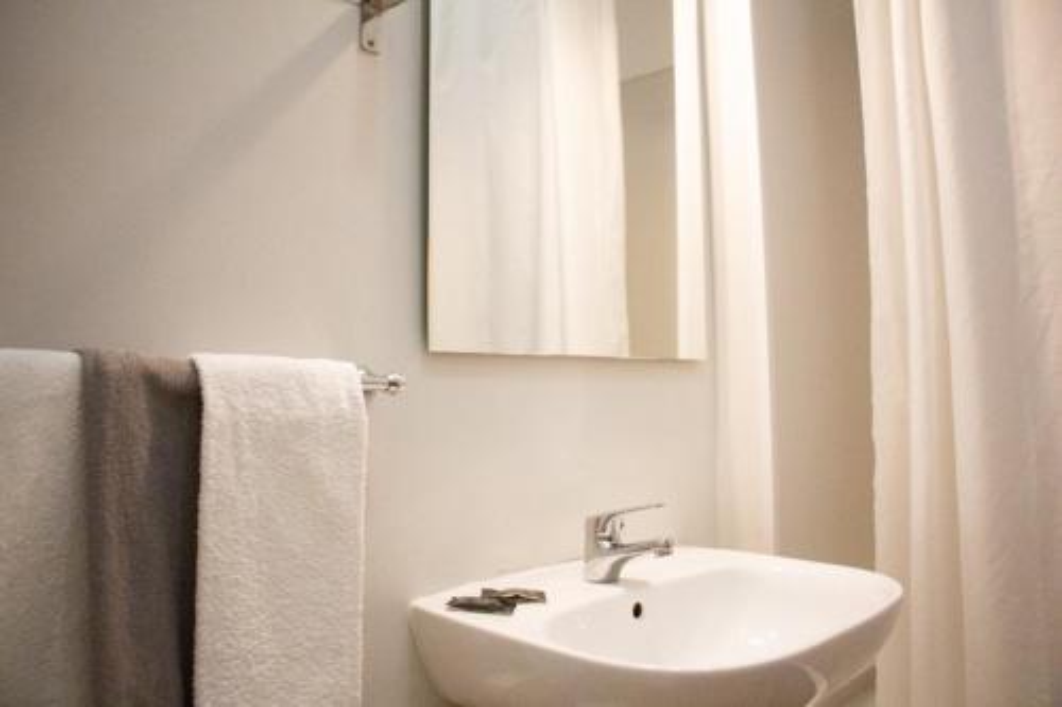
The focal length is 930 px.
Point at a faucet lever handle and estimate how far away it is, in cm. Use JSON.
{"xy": [610, 519], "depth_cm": 122.4}
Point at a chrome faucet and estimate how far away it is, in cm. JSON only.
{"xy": [612, 546], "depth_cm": 120.5}
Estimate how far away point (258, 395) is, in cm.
87.3
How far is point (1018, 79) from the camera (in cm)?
137.4
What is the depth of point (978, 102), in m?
1.412
